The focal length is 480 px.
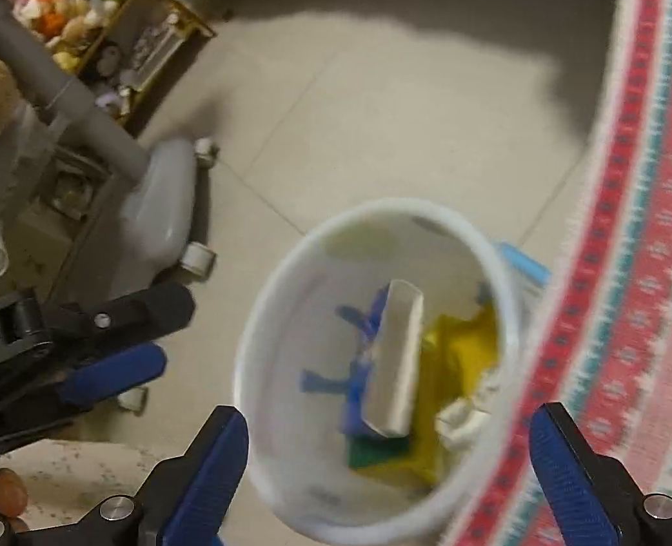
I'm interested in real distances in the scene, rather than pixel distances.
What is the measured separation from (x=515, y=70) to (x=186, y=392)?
2.581ft

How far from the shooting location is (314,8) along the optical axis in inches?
43.42

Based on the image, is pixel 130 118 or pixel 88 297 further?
pixel 130 118

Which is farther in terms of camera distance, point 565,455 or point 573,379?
point 573,379

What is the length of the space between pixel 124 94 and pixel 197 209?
652mm

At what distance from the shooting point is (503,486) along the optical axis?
16.2 cm

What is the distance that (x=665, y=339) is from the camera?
0.143 m

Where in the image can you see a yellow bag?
(456, 354)

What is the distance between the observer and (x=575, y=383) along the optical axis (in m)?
0.160

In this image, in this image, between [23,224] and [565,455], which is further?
[23,224]

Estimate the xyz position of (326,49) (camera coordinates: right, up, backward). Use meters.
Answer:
(-0.031, 0.489, -0.977)

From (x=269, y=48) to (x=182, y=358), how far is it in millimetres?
793

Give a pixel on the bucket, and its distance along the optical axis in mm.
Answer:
(381, 206), 271 mm

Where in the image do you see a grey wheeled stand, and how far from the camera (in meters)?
(162, 194), 0.925 meters

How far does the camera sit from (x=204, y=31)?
57.47 inches

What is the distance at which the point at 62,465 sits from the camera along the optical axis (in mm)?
498

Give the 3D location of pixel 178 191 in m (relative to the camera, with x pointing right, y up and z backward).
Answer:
(-0.318, 0.162, -0.926)

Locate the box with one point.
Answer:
[395, 369]

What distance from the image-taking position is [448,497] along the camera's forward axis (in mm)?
178

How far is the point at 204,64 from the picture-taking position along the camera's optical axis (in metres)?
1.383

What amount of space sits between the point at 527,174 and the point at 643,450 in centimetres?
52.7
